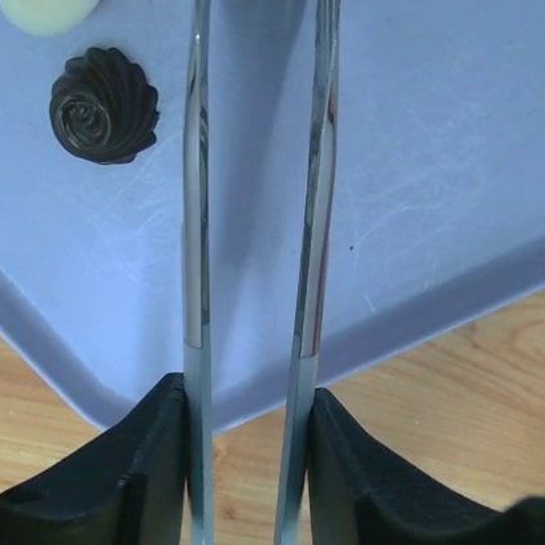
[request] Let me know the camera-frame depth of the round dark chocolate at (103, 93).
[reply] 14.1 cm
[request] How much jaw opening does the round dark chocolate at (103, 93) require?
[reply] 2.7 cm
